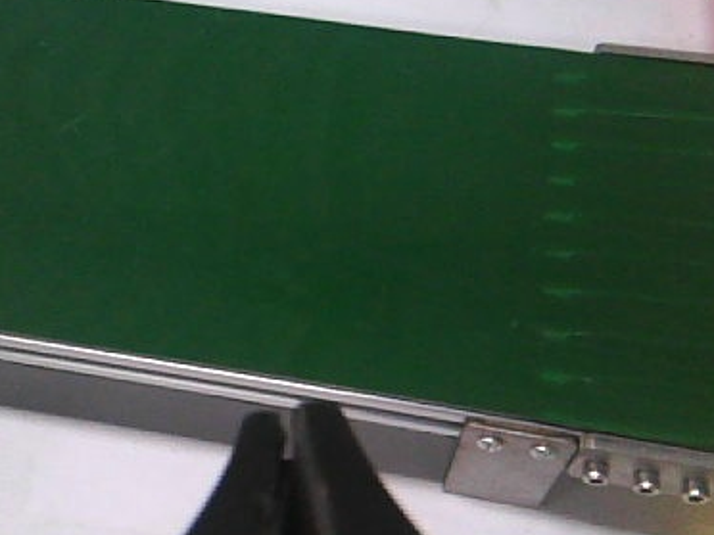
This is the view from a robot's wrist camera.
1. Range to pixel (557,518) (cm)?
34.2
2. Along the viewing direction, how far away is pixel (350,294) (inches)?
12.2
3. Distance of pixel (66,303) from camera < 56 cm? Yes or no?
yes
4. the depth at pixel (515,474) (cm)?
31.6
